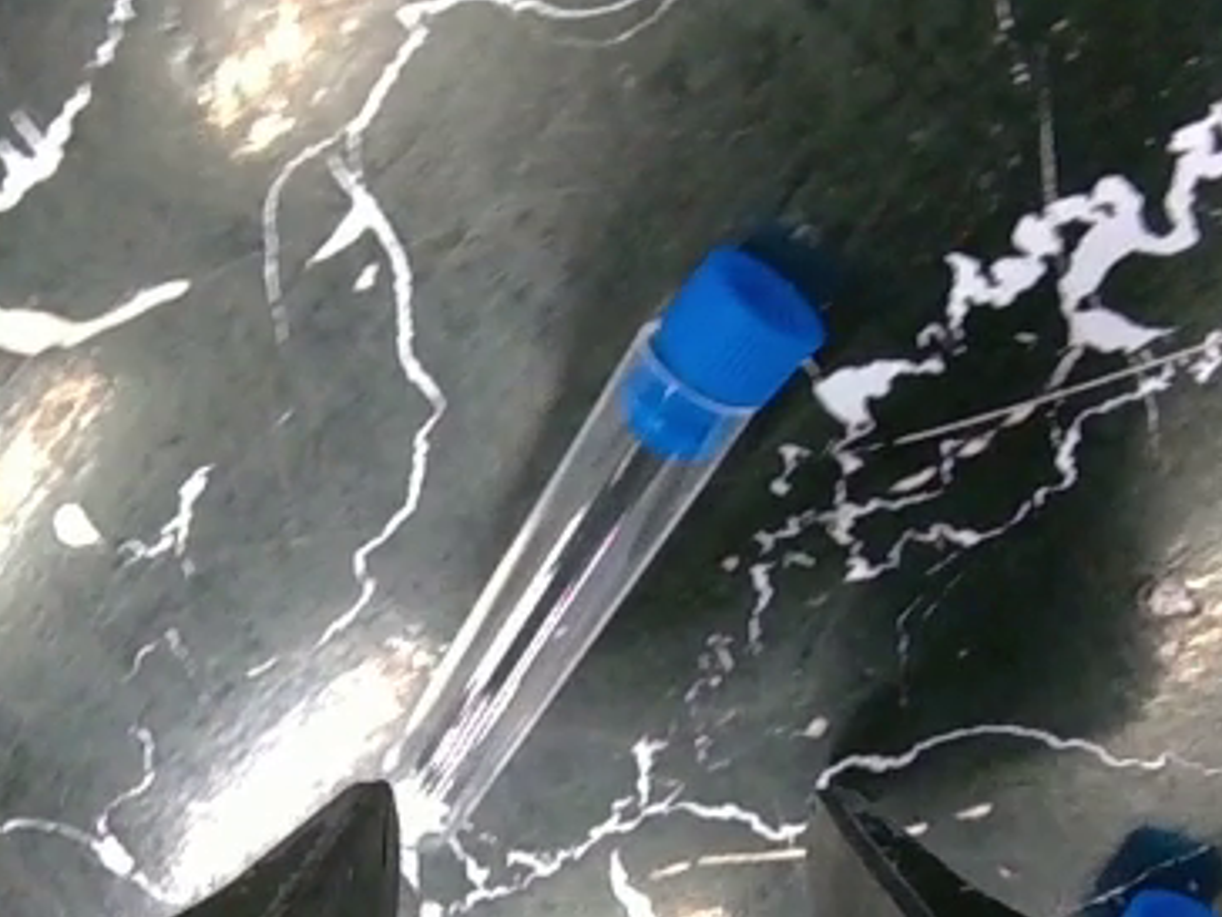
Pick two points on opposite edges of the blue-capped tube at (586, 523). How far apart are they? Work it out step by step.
Real size ≈ 1.4 cm
Edges: (543, 491), (645, 567)
Apparent size = √((645 - 543)² + (567 - 491)²) = 127 px
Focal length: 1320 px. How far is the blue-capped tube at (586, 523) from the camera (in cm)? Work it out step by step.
Depth = focal length · real size / apparent size = 1320 · 1.4 / 127 = 14.6 cm
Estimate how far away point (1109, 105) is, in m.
0.106
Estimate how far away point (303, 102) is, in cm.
12.4
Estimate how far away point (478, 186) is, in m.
0.124
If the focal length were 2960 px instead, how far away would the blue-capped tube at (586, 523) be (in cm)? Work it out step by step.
Depth = focal length · real size / apparent size = 2960 · 1.4 / 127 = 32.6 cm
